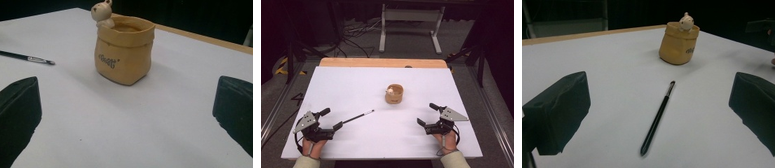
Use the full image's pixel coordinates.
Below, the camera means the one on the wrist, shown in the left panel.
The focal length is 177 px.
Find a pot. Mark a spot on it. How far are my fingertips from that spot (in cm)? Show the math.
Where the fingertips would meet: pixel (124, 84), depth: about 11.2 cm
Pot: pixel (124, 49), depth: about 21.8 cm
Ahead = object depth - fingertip depth = 21.8 - 11.2 = 10.6 cm
Right of the fingertips: about 0.9 cm
Down from the fingertips: about -3.4 cm
Straight-line distance = sqrt(ahead^2 + right^2 + down^2) = sqrt(10.6^2 + 0.9^2 + (-3.4)^2) = 11.2 cm
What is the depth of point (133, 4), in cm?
150.6
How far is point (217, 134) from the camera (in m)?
0.177
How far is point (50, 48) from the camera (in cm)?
35.6
